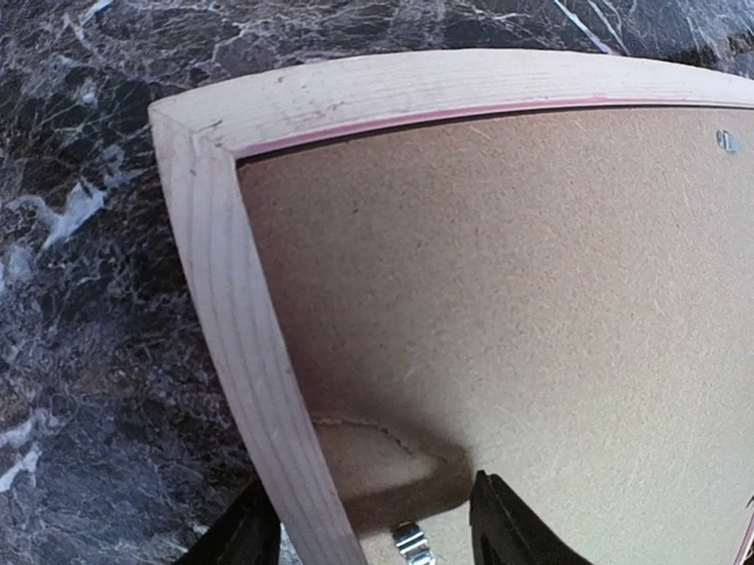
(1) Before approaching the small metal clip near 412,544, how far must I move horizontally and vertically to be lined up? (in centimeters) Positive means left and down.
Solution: -1.0, +1.8
